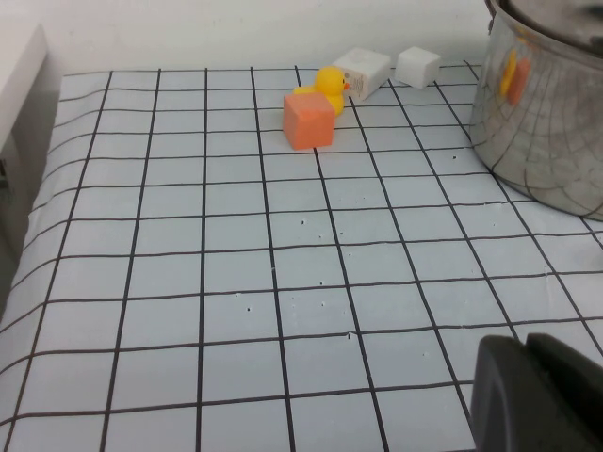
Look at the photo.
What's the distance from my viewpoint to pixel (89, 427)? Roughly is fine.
12 inches
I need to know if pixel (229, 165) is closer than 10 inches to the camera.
no
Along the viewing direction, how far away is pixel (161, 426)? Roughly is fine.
12 inches
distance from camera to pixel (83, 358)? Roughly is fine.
13 inches
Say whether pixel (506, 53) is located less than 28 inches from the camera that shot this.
yes
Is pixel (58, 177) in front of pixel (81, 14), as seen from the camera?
yes
